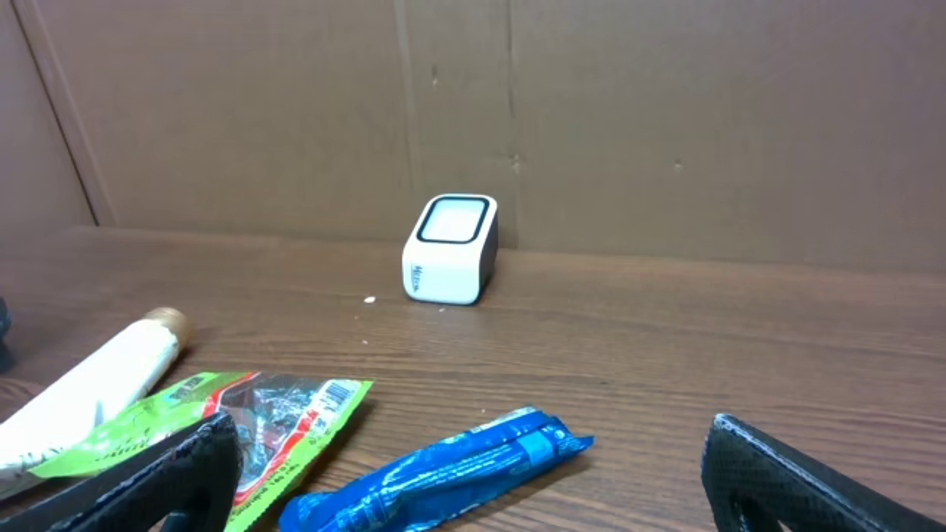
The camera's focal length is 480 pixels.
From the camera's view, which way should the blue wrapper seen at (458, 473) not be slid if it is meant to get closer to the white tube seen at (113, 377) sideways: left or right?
right
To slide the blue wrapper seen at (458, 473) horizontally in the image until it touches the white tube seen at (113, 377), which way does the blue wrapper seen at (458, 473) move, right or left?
left
